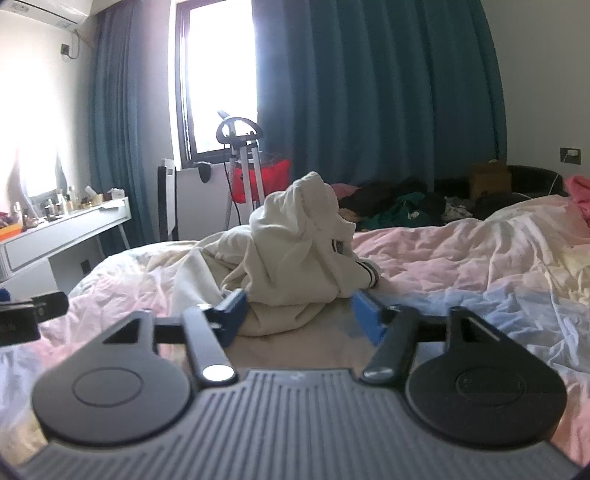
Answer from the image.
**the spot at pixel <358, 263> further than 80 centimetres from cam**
nope

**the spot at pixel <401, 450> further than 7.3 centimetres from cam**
nope

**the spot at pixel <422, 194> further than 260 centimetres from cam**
nope

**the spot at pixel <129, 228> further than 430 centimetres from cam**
nope

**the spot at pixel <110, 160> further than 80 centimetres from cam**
yep

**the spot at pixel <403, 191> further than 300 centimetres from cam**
nope

